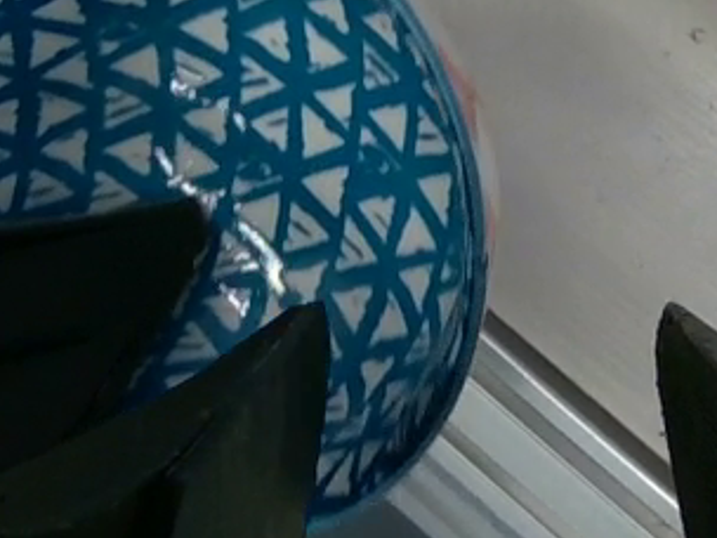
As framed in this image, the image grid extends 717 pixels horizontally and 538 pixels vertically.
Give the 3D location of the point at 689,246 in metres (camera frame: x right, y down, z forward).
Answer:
(0.095, -0.006, 0.258)

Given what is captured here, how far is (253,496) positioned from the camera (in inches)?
4.34

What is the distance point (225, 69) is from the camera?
7.42 inches

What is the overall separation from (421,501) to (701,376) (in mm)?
252

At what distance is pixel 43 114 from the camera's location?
0.632 feet

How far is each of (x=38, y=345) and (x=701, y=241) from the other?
6.82 inches

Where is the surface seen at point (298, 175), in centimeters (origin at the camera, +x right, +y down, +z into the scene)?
(-1.2, -1.9, 19.0)

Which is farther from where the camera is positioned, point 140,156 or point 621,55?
point 621,55

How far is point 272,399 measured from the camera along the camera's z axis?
0.118m

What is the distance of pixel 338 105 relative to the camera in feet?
0.593

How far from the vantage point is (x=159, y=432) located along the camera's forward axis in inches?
3.89

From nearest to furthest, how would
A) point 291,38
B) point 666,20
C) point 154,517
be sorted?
point 154,517 → point 291,38 → point 666,20

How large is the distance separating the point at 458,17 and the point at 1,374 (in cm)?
15.5

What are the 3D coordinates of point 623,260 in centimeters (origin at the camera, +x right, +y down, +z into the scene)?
(7.9, -0.2, 27.1)

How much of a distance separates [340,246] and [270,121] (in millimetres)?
29

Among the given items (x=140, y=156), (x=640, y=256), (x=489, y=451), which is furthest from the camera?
(x=489, y=451)

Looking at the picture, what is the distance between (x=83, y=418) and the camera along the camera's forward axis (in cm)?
19.1

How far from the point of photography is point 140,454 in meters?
0.093

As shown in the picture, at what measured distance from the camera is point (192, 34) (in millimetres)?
186

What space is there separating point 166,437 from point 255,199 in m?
0.104

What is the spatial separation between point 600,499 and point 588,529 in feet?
0.049

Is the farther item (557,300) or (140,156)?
(557,300)

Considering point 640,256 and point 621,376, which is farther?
point 621,376
